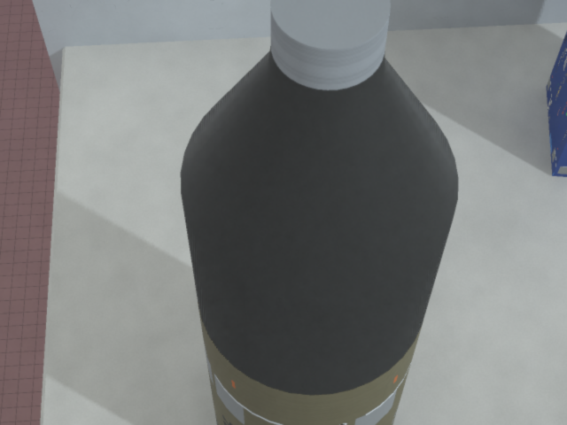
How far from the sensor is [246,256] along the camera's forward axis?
293 mm

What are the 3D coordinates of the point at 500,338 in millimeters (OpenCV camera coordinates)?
(117, 68, 541)

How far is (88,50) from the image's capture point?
2.111ft

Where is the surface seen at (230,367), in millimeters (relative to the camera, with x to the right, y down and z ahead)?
(-19, 57, 370)

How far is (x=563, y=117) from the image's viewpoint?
578 mm

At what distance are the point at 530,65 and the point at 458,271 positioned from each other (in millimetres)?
160

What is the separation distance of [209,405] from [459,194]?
192 millimetres

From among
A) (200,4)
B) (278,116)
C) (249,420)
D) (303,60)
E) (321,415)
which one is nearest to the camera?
(303,60)

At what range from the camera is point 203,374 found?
529mm

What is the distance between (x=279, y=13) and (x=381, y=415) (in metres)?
0.216

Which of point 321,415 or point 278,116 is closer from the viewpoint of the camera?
point 278,116

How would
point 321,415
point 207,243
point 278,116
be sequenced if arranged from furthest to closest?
point 321,415 → point 207,243 → point 278,116

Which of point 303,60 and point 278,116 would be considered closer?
point 303,60

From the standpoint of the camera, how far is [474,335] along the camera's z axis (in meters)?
0.542

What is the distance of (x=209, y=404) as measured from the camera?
0.521 m

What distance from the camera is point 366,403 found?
15.05 inches

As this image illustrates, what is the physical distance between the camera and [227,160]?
0.947 ft

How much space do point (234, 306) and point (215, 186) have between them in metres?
0.046

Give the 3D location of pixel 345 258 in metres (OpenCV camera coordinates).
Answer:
(0.018, 0.013, 0.287)

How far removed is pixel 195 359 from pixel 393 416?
129 mm

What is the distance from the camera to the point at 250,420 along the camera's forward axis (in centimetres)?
40.5

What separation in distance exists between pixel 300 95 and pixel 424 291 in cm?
9.9
